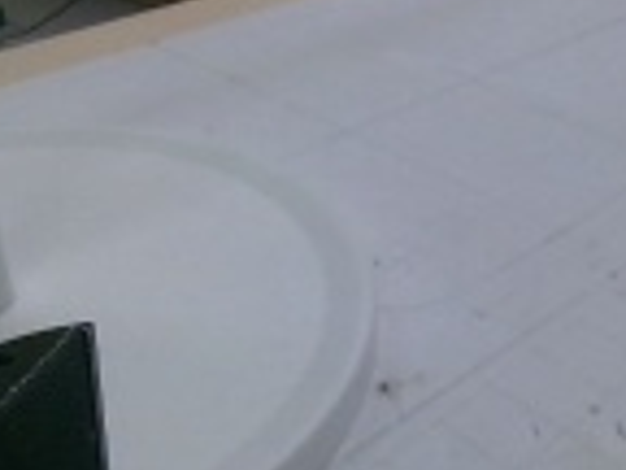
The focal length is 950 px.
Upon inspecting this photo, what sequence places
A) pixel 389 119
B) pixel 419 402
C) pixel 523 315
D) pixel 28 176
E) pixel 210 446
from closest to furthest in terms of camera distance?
pixel 210 446 → pixel 419 402 → pixel 523 315 → pixel 28 176 → pixel 389 119

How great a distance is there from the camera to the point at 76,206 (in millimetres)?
298

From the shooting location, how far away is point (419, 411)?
22.8cm

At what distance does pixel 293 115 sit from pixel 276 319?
0.482 feet

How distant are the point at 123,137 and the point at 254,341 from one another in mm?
124

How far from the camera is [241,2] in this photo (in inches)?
19.40

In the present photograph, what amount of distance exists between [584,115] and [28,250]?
0.22m

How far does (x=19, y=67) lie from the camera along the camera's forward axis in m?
0.42

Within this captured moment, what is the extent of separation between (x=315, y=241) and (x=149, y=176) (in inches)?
2.60

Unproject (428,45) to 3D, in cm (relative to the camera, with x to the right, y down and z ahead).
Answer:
(5.4, -8.5, 43.8)

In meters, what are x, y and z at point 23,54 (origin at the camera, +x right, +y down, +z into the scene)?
(-0.125, -0.078, 0.435)

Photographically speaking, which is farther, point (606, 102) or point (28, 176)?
point (606, 102)

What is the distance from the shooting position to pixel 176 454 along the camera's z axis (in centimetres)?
20.4

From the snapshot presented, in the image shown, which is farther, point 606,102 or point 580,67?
point 580,67

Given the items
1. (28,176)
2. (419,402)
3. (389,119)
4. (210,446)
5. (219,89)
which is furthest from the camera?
(219,89)

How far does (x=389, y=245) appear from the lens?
293 mm

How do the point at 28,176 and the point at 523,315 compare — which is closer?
the point at 523,315

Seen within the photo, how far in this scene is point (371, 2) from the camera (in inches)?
19.30

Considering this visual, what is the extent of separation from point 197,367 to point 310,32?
0.26m

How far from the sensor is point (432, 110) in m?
0.38

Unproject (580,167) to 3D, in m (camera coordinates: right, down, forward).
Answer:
(0.096, -0.024, 0.335)

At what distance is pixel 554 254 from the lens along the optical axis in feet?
0.94

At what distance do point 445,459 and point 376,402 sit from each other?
0.03m
